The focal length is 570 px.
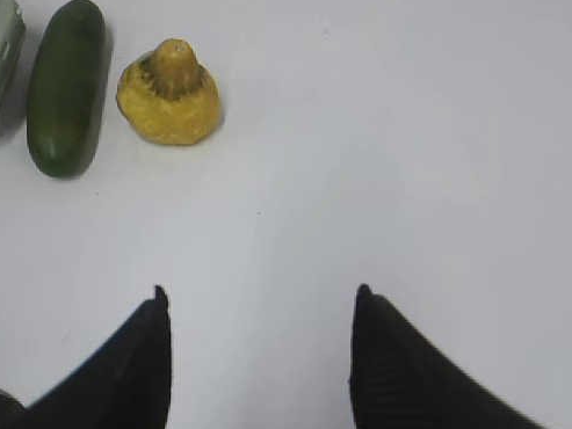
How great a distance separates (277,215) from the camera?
0.404 m

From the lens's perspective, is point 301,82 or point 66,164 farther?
point 301,82

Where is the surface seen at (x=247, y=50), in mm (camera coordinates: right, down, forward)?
(-34, -145, 501)

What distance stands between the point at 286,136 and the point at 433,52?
6.67 inches

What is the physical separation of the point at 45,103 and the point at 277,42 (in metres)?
0.211

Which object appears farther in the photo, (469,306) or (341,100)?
(341,100)

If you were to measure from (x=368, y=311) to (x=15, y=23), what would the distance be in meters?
0.417

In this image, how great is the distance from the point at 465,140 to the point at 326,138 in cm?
11.1

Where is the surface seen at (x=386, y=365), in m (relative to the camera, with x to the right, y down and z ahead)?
(0.017, 0.025, 0.096)

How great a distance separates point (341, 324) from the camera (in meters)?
0.361

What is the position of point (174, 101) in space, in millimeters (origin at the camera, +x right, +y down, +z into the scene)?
(-76, -77, 388)

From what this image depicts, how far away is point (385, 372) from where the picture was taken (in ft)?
0.318

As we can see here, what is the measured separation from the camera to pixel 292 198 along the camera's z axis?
41.3cm

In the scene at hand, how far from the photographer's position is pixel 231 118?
0.454 metres

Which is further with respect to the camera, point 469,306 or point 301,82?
point 301,82

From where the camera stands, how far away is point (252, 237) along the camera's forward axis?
39.2 cm

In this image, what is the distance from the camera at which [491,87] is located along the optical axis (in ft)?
1.622

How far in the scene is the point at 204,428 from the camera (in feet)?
1.048

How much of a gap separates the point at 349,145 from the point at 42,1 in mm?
316

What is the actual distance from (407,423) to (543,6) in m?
0.580

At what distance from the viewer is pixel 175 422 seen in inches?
12.59
